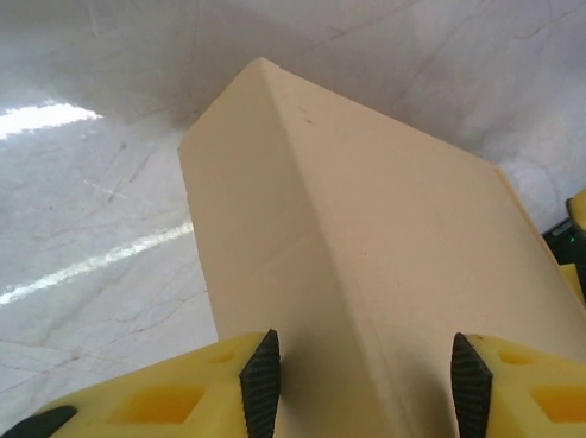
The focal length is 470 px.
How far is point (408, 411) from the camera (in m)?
0.089
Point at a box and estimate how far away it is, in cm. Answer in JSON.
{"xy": [354, 235], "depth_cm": 10.9}
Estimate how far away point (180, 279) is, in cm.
17.7
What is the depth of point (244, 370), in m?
0.071
